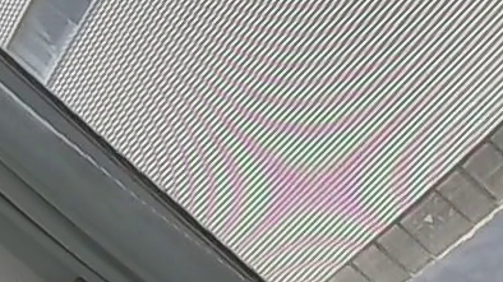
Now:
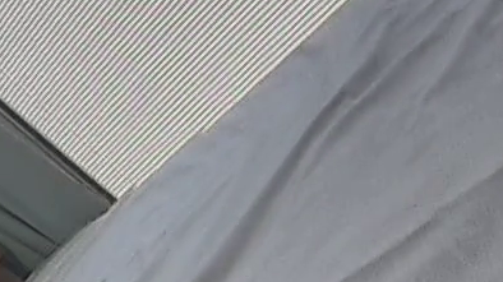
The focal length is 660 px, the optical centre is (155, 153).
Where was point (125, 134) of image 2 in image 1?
[335, 268]
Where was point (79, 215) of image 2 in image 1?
out of view
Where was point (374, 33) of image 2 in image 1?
out of view
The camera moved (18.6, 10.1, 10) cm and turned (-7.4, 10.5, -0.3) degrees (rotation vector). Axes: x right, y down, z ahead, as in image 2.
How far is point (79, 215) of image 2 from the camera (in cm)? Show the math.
Match in image 1: out of view, so can't triangulate
Depth by eye ≈ 135.1 cm
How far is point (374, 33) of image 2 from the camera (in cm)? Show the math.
Match in image 1: out of view, so can't triangulate
Depth by eye ≈ 72.3 cm
